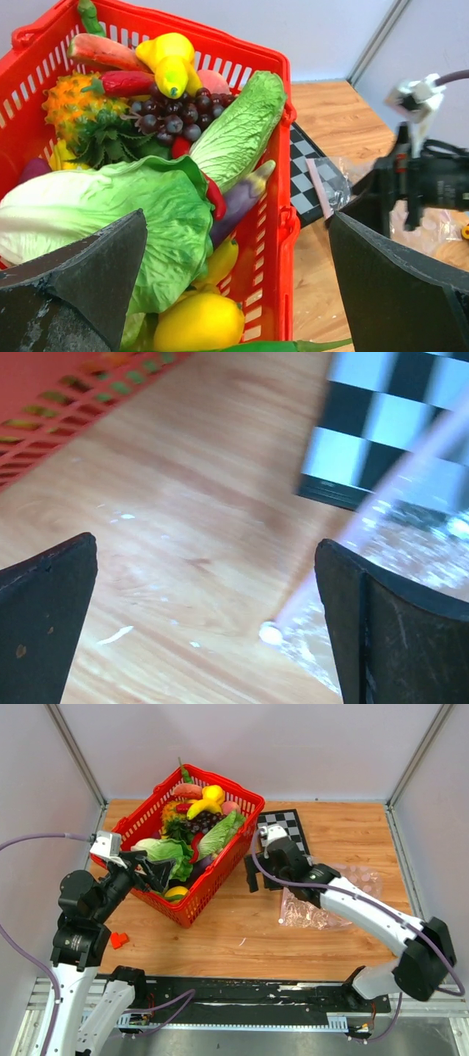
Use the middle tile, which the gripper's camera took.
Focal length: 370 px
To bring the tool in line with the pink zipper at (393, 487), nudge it right.
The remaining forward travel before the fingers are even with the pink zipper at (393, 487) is 9.1 centimeters.
